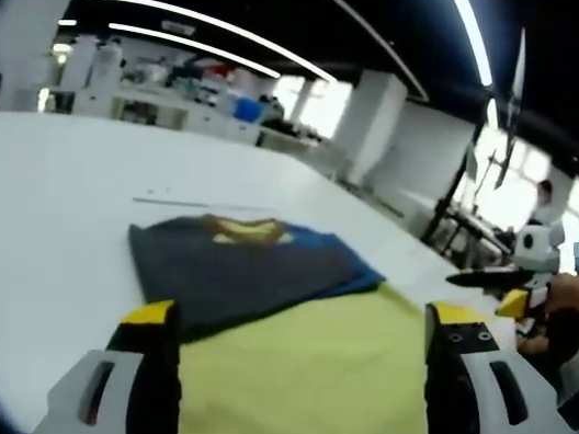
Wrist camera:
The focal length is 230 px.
range to the garment @ (252, 269):
10.4 inches
point (407, 179) depth value:
167.6 inches
more distant: point (127, 78) or the template @ (307, 389):
point (127, 78)
distance camera to point (238, 334):
7.1 inches
camera range to point (332, 176):
105.6 inches
point (343, 349) depth from viewpoint:
7.9 inches
